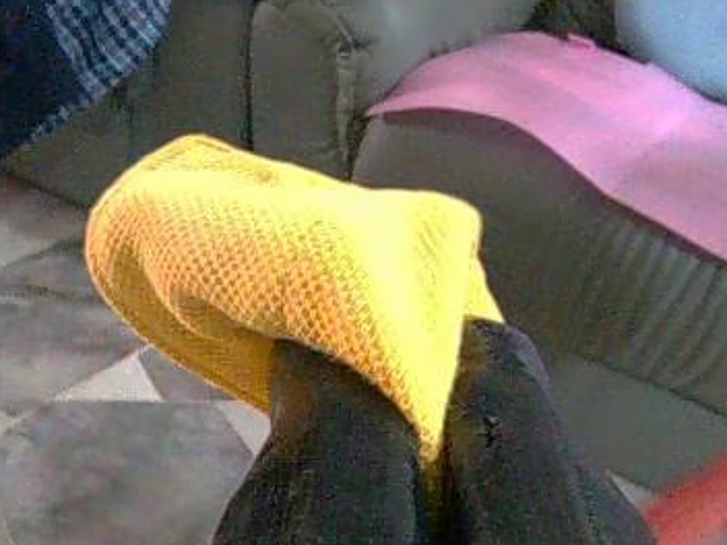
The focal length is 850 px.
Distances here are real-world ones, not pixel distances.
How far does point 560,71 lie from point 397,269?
1.020 m

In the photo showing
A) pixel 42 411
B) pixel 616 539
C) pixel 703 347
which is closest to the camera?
pixel 616 539

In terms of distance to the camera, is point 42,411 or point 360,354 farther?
point 42,411

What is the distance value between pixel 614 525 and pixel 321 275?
0.104 feet

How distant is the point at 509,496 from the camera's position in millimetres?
62

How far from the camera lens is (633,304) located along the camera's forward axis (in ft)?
2.984

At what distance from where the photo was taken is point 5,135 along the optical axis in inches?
28.65

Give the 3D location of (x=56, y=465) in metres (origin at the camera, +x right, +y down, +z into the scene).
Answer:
(-0.373, 0.236, 0.996)

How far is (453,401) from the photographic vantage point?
73 mm

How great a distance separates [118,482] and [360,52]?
1.930ft

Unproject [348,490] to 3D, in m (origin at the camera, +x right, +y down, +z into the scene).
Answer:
(-0.001, 0.016, 0.061)

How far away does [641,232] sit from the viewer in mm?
857

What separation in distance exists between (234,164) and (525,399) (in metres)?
0.043

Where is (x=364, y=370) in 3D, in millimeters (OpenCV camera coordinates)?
(0, 9, 71)

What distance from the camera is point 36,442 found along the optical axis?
101.9 cm

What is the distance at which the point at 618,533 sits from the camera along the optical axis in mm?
62

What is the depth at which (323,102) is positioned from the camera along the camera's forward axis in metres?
1.093

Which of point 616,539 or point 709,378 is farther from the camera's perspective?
point 709,378

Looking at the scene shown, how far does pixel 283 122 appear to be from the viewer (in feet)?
3.758

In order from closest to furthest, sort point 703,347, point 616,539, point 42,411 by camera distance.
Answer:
point 616,539, point 703,347, point 42,411

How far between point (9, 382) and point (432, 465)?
1137mm

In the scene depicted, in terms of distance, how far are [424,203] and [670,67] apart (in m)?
1.136

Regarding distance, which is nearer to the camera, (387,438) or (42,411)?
(387,438)
